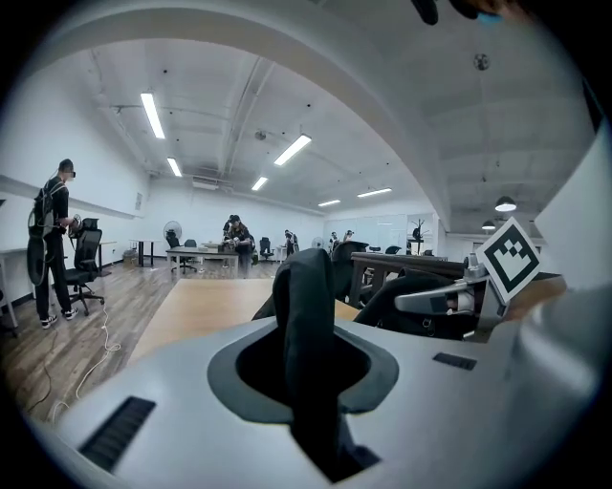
Can you tell if the spot at (354, 202) is closer to the camera than the spot at (180, 186)?
[a] No
[b] Yes
a
Compute the depth of the spot at (431, 218) in camera coordinates.
[a] 13.7 ft
[b] 24.3 ft
a
How far from the camera would you say the spot at (264, 159) is?
[a] 57.7 ft
[b] 14.1 ft
[c] 28.5 ft
[d] 117.0 ft
b
